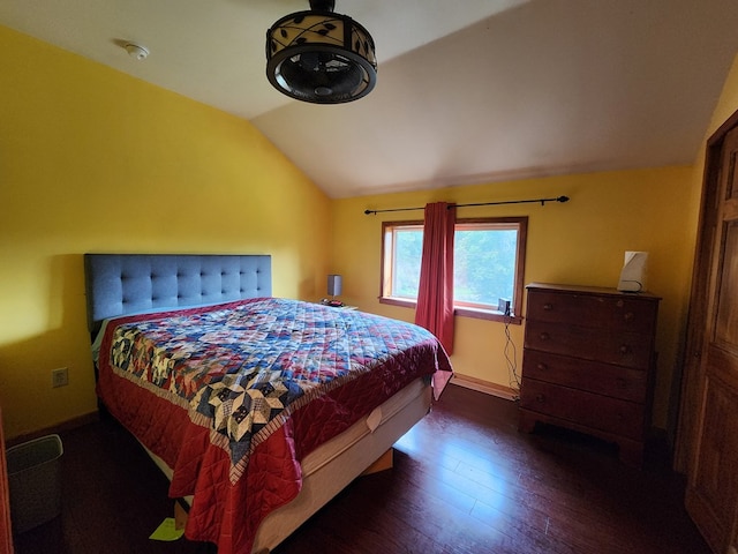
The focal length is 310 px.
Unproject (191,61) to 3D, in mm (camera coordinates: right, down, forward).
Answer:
(-1237, -1503, 2166)

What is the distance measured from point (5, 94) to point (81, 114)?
0.34 m

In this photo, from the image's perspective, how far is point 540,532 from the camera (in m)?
1.49

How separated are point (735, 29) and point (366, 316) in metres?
2.51

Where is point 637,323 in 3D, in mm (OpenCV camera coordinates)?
(1695, 295, 1960)

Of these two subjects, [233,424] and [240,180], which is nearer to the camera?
[233,424]

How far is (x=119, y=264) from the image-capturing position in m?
2.30

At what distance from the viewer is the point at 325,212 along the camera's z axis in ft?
13.7

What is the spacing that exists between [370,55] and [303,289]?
9.93 feet

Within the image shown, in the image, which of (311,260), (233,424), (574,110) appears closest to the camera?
(233,424)

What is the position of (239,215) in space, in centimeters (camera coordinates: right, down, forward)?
(-133, -63, 318)

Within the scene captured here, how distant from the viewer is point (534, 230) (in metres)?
2.77

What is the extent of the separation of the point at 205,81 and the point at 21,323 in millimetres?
2108

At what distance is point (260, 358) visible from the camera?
58.7 inches

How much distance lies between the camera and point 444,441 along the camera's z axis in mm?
2203

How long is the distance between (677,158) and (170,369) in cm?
343

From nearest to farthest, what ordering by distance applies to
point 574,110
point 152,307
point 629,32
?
point 629,32
point 574,110
point 152,307

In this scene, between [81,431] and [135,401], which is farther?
[81,431]

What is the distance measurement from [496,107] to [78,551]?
132 inches

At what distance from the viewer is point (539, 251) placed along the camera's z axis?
276cm

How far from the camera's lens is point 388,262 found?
12.5 ft

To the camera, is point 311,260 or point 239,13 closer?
point 239,13

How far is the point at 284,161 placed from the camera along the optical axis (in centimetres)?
357
